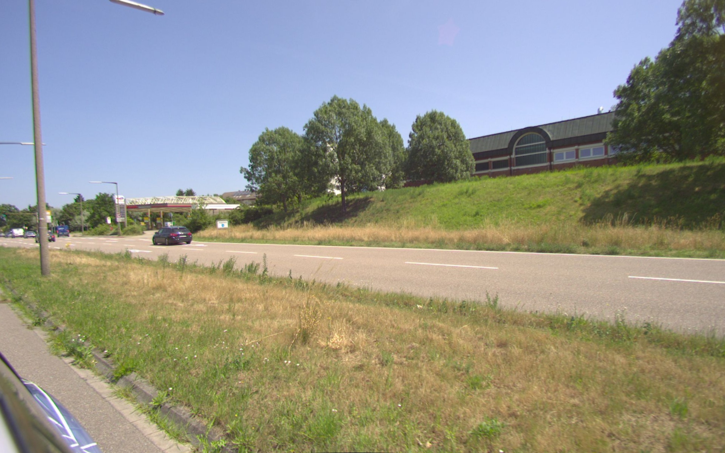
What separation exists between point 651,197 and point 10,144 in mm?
46059

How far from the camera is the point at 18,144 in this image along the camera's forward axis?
31805 millimetres

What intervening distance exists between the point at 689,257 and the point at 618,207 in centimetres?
1053

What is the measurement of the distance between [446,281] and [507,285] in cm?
141

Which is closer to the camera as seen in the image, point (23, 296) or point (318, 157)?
point (23, 296)

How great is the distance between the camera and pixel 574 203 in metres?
21.6

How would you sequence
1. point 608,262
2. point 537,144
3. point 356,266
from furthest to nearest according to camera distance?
point 537,144
point 356,266
point 608,262

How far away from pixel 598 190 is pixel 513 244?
1082cm

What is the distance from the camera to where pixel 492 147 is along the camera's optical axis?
44356 millimetres

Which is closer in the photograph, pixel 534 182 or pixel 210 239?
pixel 534 182

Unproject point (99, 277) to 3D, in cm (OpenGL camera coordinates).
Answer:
(-748, -147, -1094)

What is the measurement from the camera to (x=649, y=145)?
85.9 ft

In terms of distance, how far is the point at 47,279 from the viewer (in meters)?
10.8

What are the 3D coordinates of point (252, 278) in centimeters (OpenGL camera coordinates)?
(-262, -130, -945)

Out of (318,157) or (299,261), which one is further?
(318,157)

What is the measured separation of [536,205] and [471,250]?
407 inches

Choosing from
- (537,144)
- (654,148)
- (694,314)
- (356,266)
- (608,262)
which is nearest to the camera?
(694,314)

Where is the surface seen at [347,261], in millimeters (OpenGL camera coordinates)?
(-329, -1270, -13593)

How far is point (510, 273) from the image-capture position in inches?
363

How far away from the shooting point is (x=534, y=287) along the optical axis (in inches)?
303

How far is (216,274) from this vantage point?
10.3m

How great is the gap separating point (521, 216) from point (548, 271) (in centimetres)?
1418

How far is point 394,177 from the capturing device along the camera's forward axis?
4777 cm
